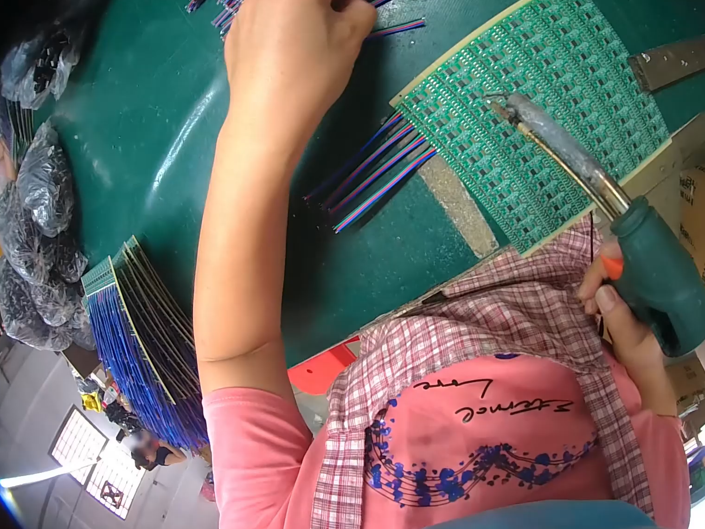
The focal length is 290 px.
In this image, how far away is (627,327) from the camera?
115 mm

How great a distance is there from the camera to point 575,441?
108 mm

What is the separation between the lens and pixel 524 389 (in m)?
0.159

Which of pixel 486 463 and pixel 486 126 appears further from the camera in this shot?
pixel 486 126

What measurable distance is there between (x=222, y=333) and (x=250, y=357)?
40 millimetres

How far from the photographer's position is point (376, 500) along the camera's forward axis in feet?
0.449

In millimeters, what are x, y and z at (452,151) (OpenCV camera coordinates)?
(71, -84, 187)

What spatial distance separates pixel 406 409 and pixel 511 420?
0.077 m

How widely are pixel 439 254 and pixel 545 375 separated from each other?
0.133m

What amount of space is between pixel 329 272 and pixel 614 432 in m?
0.277

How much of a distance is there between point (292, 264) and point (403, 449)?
0.636 feet

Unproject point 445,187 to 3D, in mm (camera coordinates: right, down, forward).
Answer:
(70, -60, 204)

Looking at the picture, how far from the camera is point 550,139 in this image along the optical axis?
0.106 metres

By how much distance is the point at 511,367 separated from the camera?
0.578 ft

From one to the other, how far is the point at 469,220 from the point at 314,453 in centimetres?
21.9

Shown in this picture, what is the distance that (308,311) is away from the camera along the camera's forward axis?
1.000 feet

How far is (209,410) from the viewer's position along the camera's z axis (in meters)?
0.193

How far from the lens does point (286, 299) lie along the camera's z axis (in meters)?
0.304

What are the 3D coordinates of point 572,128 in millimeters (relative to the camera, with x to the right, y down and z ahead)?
(159, -104, 146)
